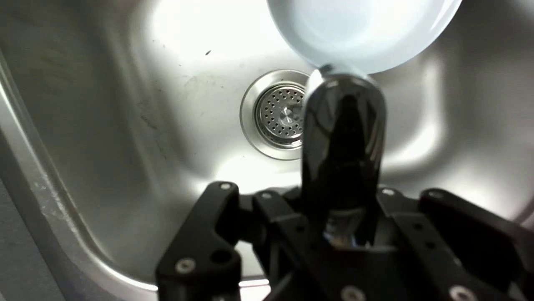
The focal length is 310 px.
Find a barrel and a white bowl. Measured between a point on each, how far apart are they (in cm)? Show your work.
Barrel: at (344, 117), depth ≈ 11.5 cm
White bowl: at (367, 37), depth ≈ 33.8 cm
Gap in the image plane ≈ 13.8 cm
Depth gap = 33.8 − 11.5 = 22.3 cm
Distance = √(gap in the image plane² + depth gap²) = √(13.8² + 22.3²) = 26.2 cm
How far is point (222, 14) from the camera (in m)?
0.352
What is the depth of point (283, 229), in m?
0.098
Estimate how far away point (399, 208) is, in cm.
11.8
